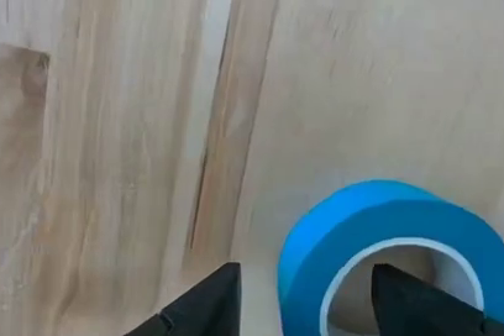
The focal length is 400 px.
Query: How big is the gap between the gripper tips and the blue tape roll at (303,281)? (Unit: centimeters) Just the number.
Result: 1.0
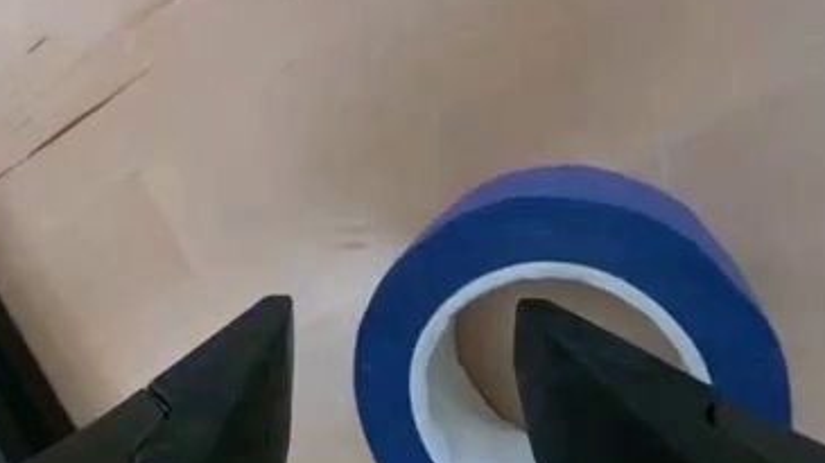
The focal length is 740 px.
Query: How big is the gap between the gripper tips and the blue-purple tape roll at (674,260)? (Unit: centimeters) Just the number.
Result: 3.9
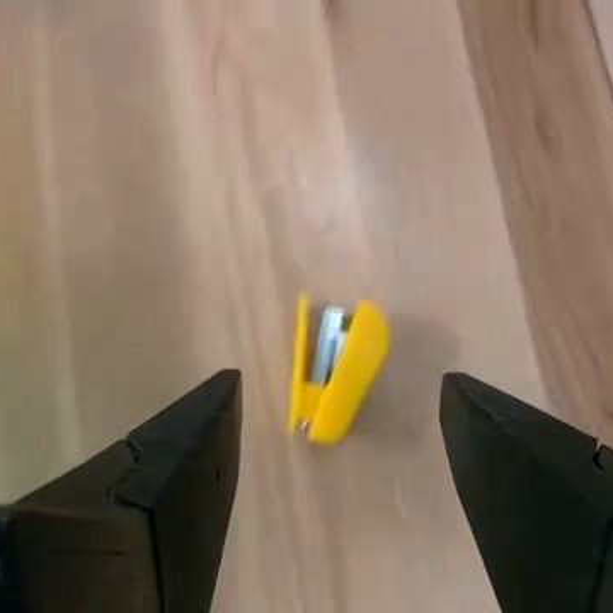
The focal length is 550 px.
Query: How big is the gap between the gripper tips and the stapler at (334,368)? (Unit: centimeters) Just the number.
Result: 3.9
